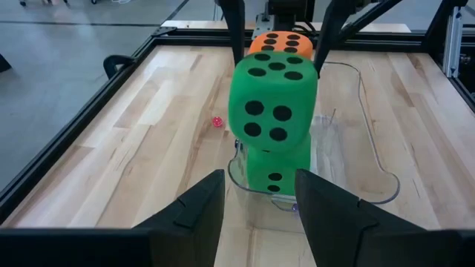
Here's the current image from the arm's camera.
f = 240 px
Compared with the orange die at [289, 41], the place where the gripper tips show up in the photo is lower.
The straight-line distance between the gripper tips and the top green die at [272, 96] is 0.113 meters.
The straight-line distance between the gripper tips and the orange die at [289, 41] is 0.259 meters.
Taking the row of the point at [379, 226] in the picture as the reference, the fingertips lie above it.
